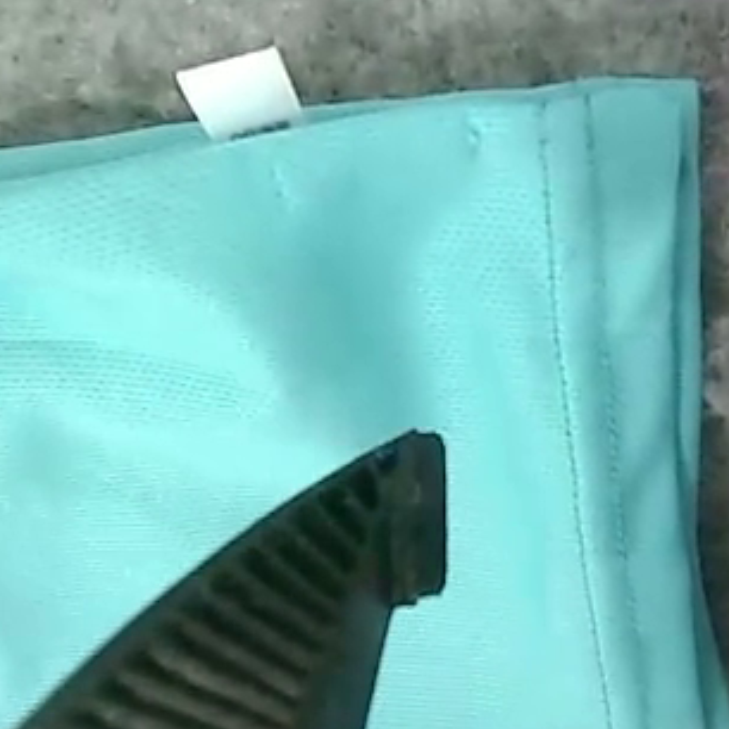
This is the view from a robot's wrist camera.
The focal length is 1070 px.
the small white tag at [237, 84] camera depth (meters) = 0.164
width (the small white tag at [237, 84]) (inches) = 0.6
